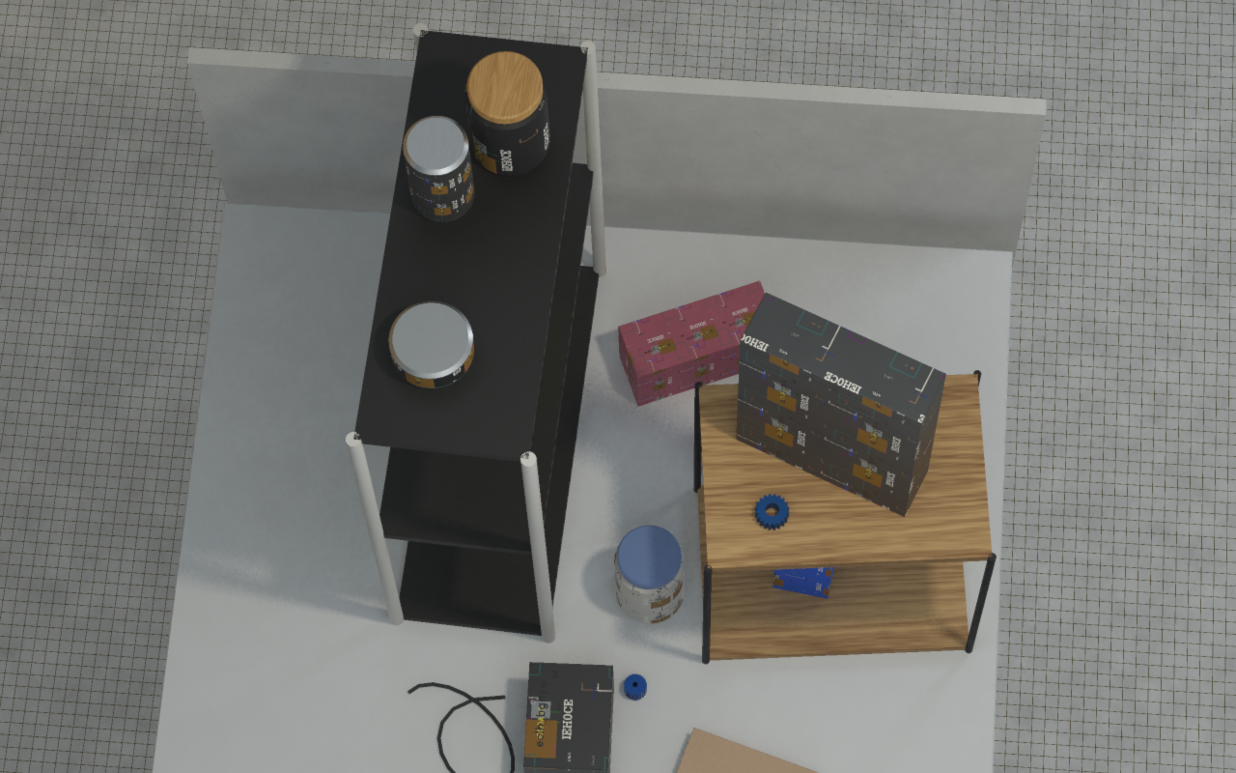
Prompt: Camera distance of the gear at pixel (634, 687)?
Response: about 4.05 m

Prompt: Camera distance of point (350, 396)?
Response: about 4.21 m

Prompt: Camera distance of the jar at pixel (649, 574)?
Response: about 3.98 m

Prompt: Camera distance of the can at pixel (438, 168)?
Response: about 3.53 m

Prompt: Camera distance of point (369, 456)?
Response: about 4.18 m

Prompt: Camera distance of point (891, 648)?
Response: about 4.07 m

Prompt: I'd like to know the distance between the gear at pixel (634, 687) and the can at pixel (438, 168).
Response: about 0.79 m

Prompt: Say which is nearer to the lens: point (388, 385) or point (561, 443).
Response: point (388, 385)

